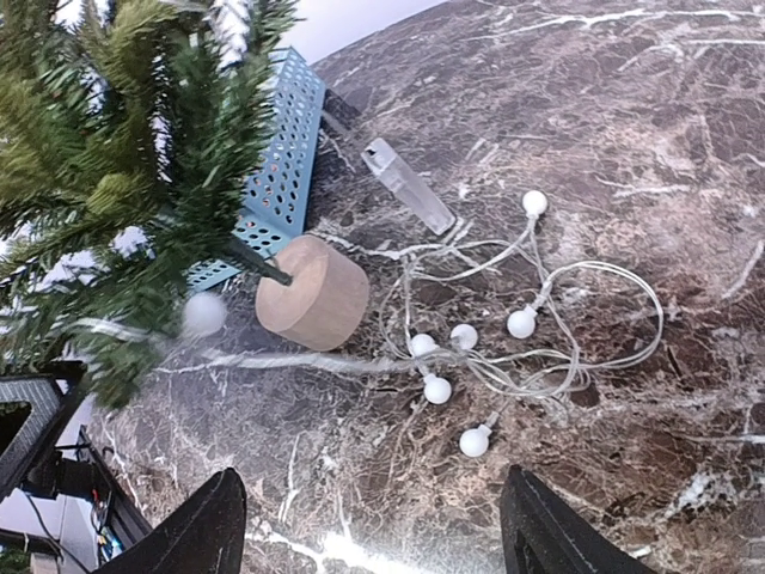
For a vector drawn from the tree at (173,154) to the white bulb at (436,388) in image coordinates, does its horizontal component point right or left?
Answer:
Right
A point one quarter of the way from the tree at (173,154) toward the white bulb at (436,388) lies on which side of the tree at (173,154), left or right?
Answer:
Right
